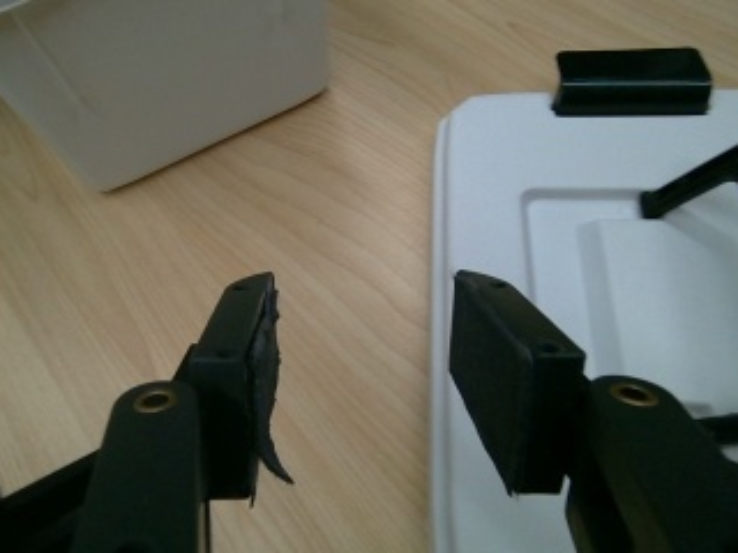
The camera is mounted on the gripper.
- So how far is pixel <467, 312> from pixel <526, 58> in metres? Leave out the unit.
= 0.267
- So how far is pixel <167, 351> from pixel <174, 434> in metres? Leave out the unit.
= 0.189
- So how far is pixel <683, 279> from pixel <646, 300> in metres? Leave out the unit.
= 0.019
- I want to know how far pixel <526, 58> is from the camera. Report lengths in metres. Leave out the unit.
= 0.310
- What's the range from the camera to pixel <656, 392> in metres? Leave out the unit.
= 0.071
- What's the z-distance of pixel <174, 434> from the camera in metres? Leave out the unit.
= 0.059
- Between pixel <167, 351> and pixel <467, 312>, which is further from where the shot was taken?
= pixel <167, 351>
- i need the depth for pixel <683, 279>
Report lengths in metres. Leave out the unit.
= 0.214
